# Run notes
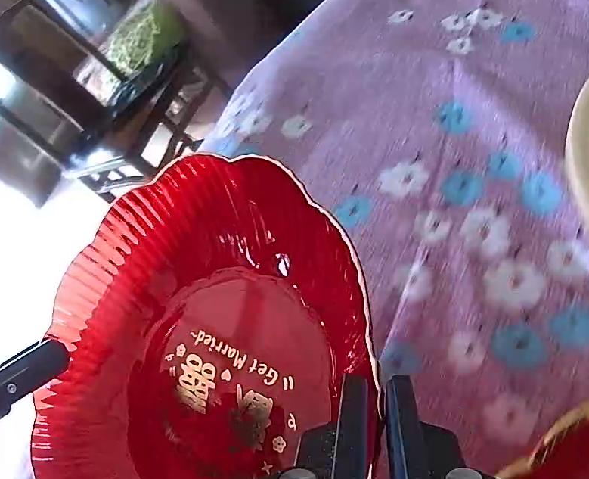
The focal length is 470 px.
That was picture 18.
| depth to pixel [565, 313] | 0.164 m. |
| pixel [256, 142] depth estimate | 0.318 m. |
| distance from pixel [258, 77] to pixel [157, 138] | 1.049 m. |
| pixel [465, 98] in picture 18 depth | 0.248 m. |
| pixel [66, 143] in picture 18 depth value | 1.420 m. |
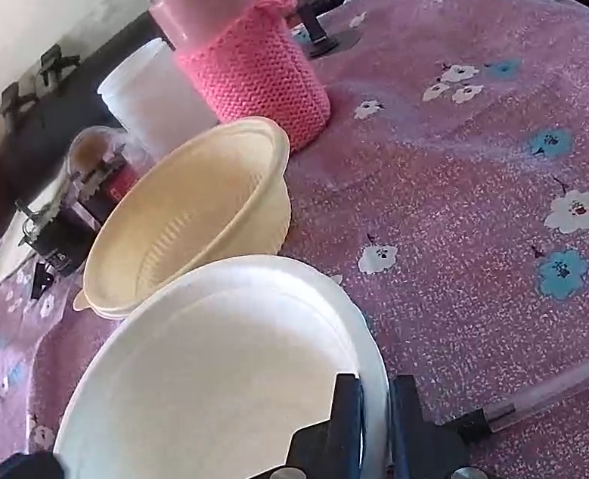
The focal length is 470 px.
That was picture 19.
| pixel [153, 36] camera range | 1.362 m. |
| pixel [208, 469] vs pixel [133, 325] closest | Pixel [208, 469]. |
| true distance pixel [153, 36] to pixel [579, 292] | 1.501 m. |
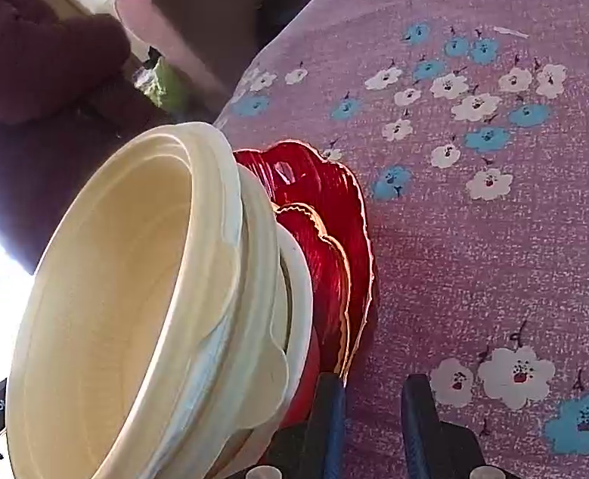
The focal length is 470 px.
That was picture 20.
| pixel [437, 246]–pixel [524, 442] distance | 0.095 m. |
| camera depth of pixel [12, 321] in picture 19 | 0.452 m. |
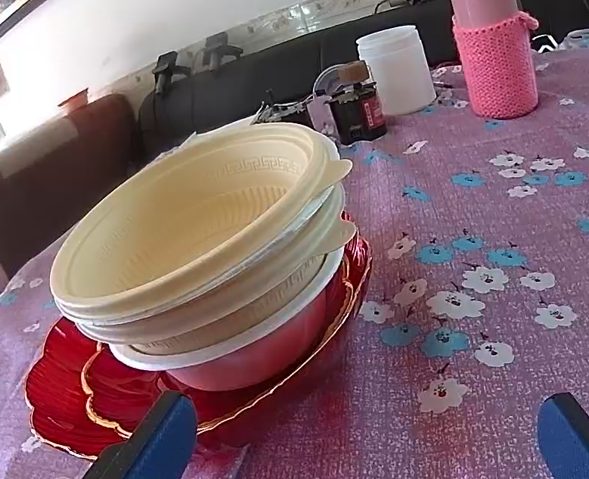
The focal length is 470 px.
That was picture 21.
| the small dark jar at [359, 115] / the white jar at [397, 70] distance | 0.097 m. |
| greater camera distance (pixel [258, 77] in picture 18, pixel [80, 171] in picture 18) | Pixel [80, 171] in picture 18. |
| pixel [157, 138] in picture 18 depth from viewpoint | 1.324 m. |
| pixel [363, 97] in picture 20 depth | 0.302 m. |
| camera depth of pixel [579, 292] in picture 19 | 0.155 m. |
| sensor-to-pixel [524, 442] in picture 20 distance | 0.127 m. |
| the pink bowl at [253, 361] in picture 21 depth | 0.200 m. |
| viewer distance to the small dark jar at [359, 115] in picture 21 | 0.520 m. |
